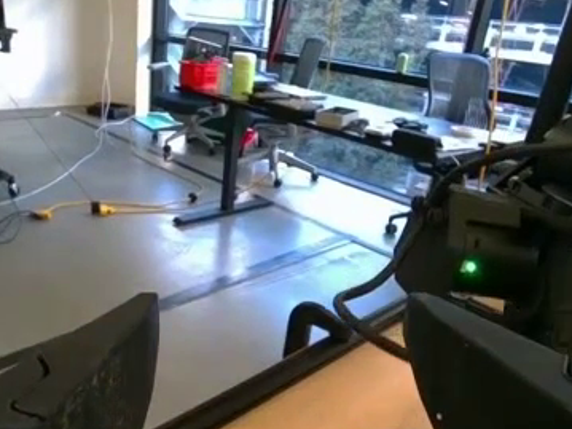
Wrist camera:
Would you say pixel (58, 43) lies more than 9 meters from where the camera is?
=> no
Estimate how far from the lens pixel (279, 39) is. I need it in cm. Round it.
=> about 415 centimeters
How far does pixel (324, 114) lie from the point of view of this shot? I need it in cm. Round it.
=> about 223 centimeters
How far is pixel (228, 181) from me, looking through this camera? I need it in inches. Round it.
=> about 132 inches
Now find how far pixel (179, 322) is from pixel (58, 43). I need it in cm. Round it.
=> about 366 centimeters
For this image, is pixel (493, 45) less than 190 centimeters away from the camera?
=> no
